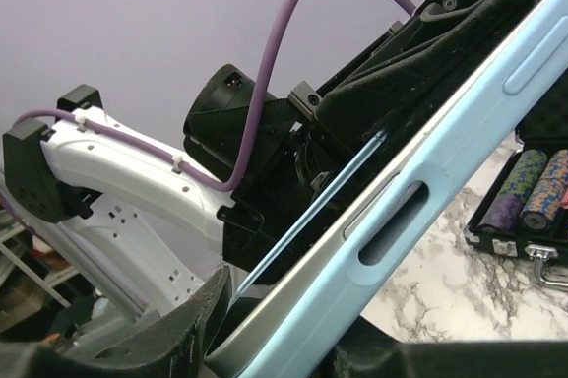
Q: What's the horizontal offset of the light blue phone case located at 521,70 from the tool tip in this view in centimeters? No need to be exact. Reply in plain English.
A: It's 5 centimetres to the right.
